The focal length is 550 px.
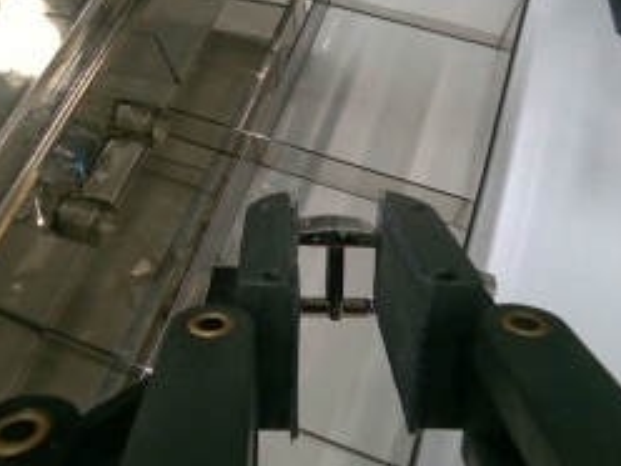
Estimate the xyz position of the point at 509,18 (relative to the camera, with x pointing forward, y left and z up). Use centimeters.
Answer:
(23.6, -8.6, 9.3)

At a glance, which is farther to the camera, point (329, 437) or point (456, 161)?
point (456, 161)

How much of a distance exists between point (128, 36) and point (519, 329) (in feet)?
0.323

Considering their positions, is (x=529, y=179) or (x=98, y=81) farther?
(x=529, y=179)

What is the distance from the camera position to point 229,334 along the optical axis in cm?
7.1

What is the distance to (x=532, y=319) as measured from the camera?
75 mm

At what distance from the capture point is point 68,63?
0.357 ft

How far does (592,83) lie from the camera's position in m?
0.220

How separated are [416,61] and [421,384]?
178 millimetres

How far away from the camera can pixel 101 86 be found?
113 millimetres

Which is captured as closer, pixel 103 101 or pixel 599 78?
pixel 103 101

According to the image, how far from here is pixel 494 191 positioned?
8.04 inches

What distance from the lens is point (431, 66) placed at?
0.229 m

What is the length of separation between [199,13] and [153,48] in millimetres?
23

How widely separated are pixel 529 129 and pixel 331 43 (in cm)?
9.1

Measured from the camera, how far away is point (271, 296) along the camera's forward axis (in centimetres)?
7.9

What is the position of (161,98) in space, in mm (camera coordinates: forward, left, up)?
(136, 38, 34)

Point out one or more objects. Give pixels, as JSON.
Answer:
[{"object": "small silver cufflink", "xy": [331, 276]}]
